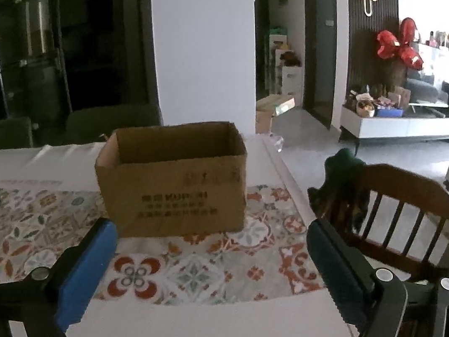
Is the box small enough across to fit a 0.095 m opening? Return a boolean.
false
Of the box and the wooden chair, which is a longer way from the camera?
wooden chair
